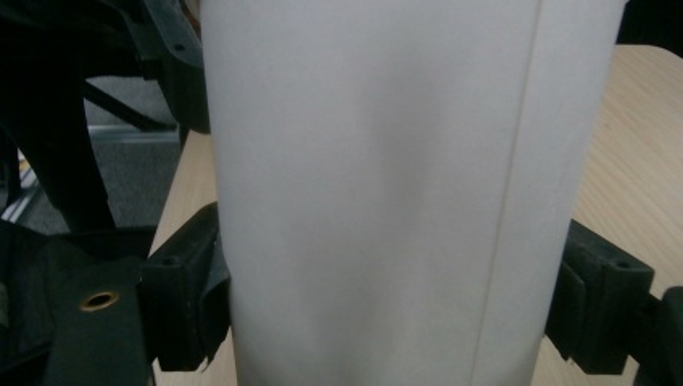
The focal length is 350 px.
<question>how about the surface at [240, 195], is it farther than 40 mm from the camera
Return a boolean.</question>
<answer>True</answer>
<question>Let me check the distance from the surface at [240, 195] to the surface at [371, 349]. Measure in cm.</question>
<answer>The distance is about 3.5 cm.</answer>
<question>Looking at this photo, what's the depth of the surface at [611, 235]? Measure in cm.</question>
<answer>Roughly 24.5 cm.</answer>
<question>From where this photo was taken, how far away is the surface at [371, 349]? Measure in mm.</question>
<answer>It's 61 mm away.</answer>
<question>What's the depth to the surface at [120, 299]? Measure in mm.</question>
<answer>Roughly 61 mm.</answer>
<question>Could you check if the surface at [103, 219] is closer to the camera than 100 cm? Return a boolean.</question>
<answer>True</answer>
